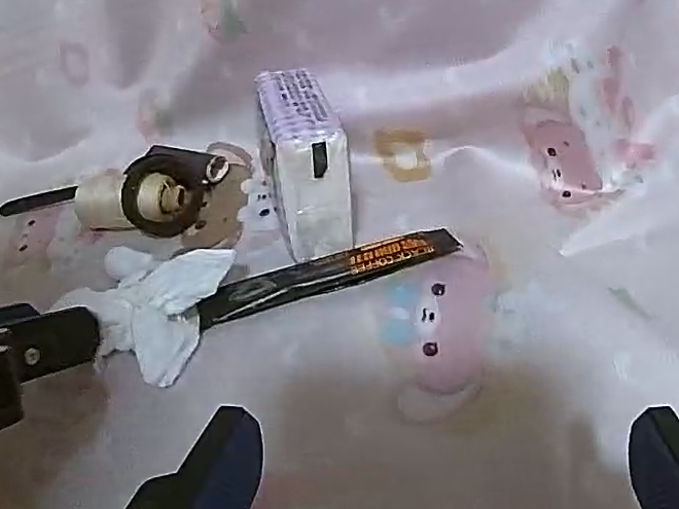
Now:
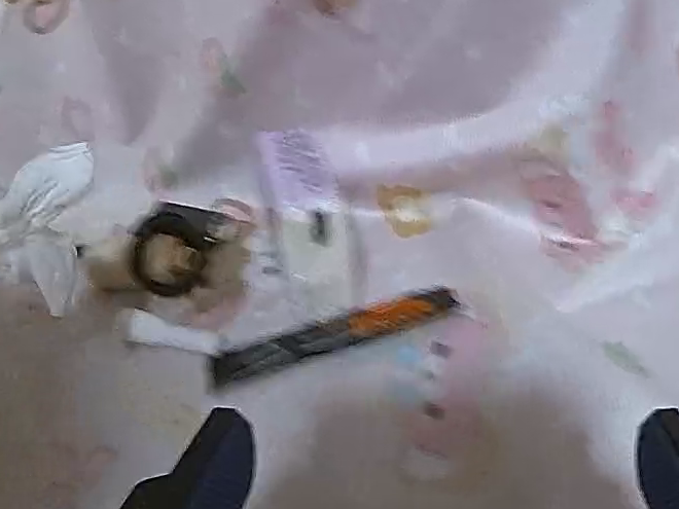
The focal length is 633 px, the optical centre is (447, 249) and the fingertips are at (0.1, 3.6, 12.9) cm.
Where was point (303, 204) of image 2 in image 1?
[305, 136]
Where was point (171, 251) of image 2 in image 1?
[164, 190]
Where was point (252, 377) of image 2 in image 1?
[246, 316]
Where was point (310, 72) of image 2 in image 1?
[313, 13]
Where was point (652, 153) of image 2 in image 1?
[655, 107]
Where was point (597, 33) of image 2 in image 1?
out of view
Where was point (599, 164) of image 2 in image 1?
[602, 110]
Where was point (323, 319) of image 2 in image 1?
[320, 258]
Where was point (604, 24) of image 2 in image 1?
out of view
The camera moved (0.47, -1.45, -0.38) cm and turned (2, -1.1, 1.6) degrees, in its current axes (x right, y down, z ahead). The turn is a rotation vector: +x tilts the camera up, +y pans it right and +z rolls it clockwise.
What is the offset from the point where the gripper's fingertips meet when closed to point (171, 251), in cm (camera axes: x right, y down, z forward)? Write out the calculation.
Same point in image 1: (164, 190)
Lens distortion: too large to triangulate
Estimated depth ≈ 26.4 cm
Right of the camera ≈ -12.3 cm
Down from the camera ≈ 0.1 cm
From the fingertips = (right, down, depth) - fingertips = (-12.3, 0.1, 26.4) - (0.1, 3.6, 12.9) = (-12.4, -3.5, 13.5) cm
Between the fingers? no
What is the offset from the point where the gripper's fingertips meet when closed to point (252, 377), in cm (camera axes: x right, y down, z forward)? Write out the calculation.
Same point in image 1: (246, 316)
Lens distortion: too large to triangulate
Estimated depth ≈ 22.6 cm
Right of the camera ≈ -7.3 cm
Down from the camera ≈ 4.8 cm
From the fingertips = (right, down, depth) - fingertips = (-7.3, 4.8, 22.6) - (0.1, 3.6, 12.9) = (-7.4, 1.2, 9.7) cm
Between the fingers? no
